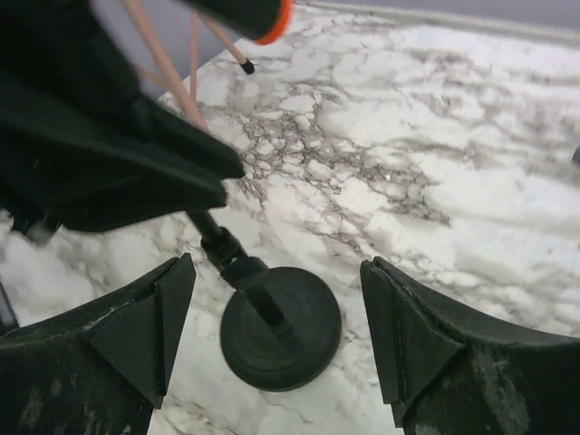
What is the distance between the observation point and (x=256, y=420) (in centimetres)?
28.3

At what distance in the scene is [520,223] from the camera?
12.83 inches

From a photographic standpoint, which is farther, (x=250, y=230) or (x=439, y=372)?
(x=250, y=230)

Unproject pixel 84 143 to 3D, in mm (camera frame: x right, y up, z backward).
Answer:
(-81, 30, -136)

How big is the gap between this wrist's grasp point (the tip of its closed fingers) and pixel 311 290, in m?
0.182

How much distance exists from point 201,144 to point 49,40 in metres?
0.064

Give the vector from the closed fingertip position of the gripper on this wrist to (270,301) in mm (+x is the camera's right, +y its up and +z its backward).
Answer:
(-12, -45, -132)

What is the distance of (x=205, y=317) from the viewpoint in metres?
0.351

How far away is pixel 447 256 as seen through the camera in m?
0.325

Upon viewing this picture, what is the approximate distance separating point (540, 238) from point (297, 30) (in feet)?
1.840

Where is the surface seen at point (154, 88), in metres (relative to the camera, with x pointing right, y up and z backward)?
(-0.264, 0.251, -0.672)

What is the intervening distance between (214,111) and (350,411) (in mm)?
472

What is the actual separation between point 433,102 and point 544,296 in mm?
274

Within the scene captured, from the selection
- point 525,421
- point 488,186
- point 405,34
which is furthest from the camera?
point 405,34

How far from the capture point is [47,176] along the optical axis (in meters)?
0.150

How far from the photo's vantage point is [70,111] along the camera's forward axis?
137mm

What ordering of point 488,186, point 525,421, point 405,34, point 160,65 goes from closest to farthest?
point 525,421 → point 488,186 → point 160,65 → point 405,34

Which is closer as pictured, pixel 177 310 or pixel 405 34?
pixel 177 310

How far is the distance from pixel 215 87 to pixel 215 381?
488 millimetres

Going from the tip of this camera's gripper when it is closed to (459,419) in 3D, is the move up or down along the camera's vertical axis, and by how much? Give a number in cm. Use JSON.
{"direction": "down", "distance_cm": 2.1}

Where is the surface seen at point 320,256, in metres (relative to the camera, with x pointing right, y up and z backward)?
(0.028, -0.036, -0.360)

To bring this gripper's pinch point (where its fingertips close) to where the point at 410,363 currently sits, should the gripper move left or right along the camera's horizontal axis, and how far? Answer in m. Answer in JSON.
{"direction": "right", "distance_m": 0.037}

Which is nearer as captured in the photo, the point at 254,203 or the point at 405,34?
the point at 254,203

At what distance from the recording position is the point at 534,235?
31.6 cm

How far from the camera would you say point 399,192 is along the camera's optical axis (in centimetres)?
38.3

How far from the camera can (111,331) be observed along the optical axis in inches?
3.23

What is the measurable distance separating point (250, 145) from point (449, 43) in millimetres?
336
